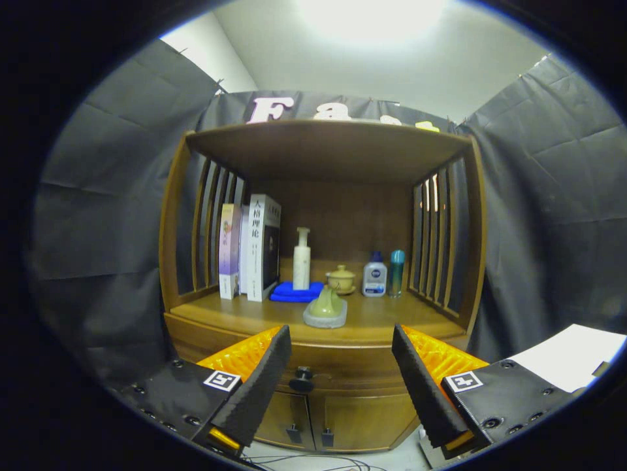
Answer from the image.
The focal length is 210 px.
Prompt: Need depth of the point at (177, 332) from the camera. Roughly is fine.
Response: 29cm.

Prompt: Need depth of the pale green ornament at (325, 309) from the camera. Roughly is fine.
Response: 33cm.

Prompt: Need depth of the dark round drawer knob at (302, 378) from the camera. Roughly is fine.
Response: 23cm.

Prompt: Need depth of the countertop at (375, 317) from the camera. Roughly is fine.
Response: 36cm.

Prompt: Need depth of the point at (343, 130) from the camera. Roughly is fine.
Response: 32cm.

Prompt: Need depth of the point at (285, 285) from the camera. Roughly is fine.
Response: 52cm.

